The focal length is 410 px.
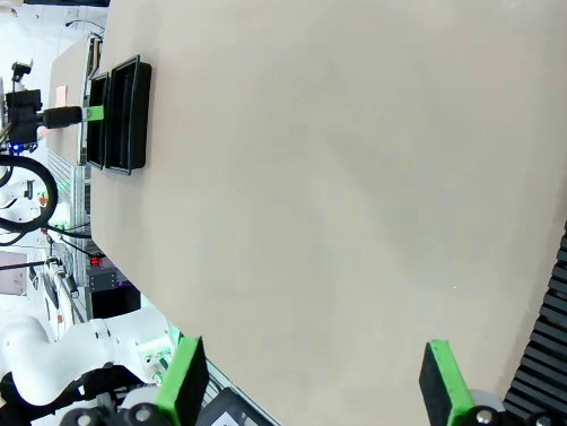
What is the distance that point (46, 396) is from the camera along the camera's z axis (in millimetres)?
672

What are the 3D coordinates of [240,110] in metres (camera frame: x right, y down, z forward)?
(-0.046, -0.108, 0.417)

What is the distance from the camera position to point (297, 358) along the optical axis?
0.369 m

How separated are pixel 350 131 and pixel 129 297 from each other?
2.351 metres

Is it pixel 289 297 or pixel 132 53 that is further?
pixel 132 53

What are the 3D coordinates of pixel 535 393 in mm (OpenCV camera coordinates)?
(140, 100, 179)

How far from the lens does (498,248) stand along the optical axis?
223mm

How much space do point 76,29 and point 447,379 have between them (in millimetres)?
3681

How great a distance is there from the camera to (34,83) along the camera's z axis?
2.718 metres

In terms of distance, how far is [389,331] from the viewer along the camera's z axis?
288 millimetres

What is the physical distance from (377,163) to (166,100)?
37.7 cm

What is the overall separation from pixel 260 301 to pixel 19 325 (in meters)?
0.683

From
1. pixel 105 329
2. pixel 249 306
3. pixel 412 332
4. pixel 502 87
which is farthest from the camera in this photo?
pixel 105 329

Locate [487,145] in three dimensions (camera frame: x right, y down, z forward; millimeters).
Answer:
(125, -43, 226)

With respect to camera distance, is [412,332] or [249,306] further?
[249,306]

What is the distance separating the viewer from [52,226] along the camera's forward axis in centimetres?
170.2

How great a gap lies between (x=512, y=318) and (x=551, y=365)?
4.7cm

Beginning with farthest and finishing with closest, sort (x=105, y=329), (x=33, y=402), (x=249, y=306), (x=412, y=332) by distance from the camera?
(x=105, y=329), (x=33, y=402), (x=249, y=306), (x=412, y=332)

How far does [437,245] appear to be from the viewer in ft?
0.840

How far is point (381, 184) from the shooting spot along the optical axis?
0.289 meters

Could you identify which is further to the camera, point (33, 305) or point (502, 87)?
point (33, 305)

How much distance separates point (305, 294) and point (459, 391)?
264 mm

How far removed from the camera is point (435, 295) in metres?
0.258
